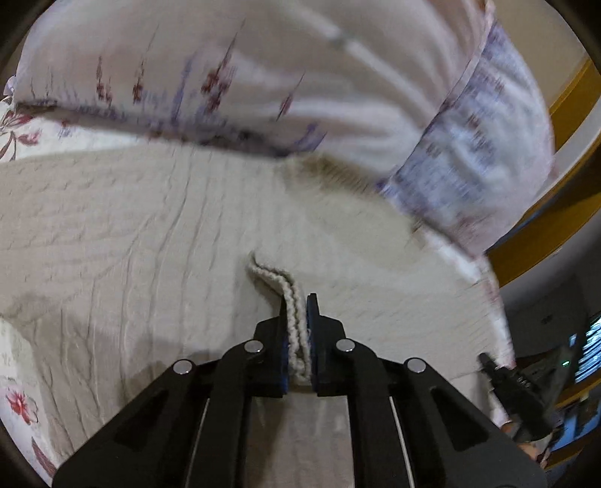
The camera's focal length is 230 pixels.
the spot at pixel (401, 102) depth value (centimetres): 19
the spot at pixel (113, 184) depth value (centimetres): 12
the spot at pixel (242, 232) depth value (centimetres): 15
